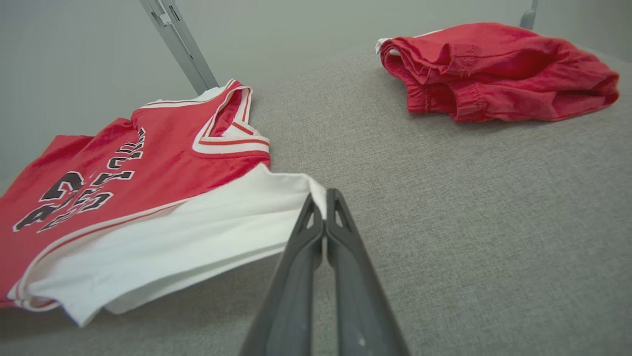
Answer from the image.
Q: What's the camera depth reading for pixel (272,96)? Give it in centimetres.
A: 33.0
Q: What distance separates pixel (502,327) from pixel (293,149)? Give it in centimetres.
A: 19.1
Q: Are the camera and pixel (555,278) separated by more than 8.1cm? Write 1 for yes and 0 for no.
A: 1
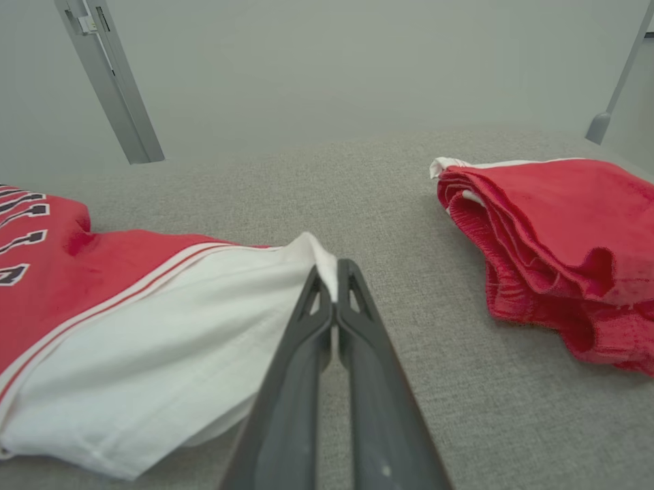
Q: What's the camera depth reading for pixel (229,161)? Give it in centimetres.
A: 35.3
Q: What distance separates pixel (54,405) from pixel (197,86)? Give it in centimetres.
A: 60.6
Q: Are the camera and pixel (637,305) separated by more than 6.5cm? Write 1 for yes and 0 for no.
A: 1
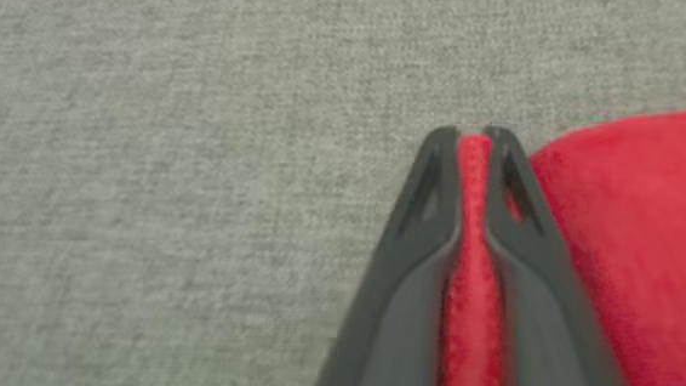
Q: What's the camera depth reading for pixel (647,336)? Give it in centimetres.
A: 7.6
Q: What distance separates pixel (113,43) from pixel (130,272)? Give it in centimetres.
A: 5.1
Q: Are the camera and pixel (113,43) separated by more than 30cm? Write 1 for yes and 0 for no.
A: 0
